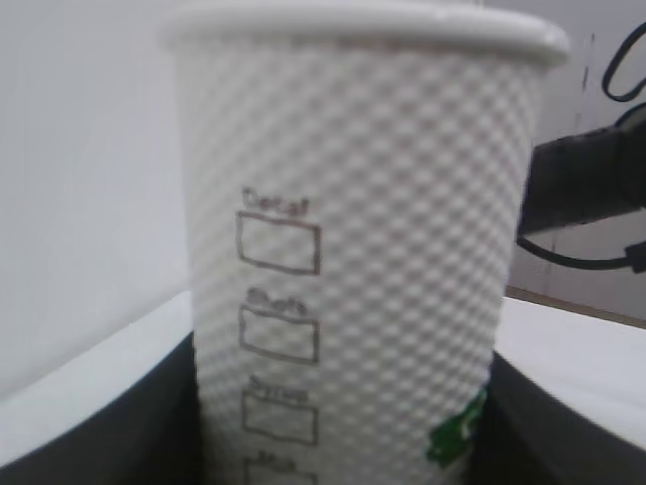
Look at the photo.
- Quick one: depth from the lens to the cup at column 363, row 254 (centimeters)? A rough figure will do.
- 6 centimeters.
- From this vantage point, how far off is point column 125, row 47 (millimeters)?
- 482 millimeters.
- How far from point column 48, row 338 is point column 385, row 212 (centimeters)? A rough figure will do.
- 50 centimeters.
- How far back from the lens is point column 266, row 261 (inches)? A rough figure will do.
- 3 inches.
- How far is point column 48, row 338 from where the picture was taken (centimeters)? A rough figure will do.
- 47 centimeters.
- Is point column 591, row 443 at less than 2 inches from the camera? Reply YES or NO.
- NO.
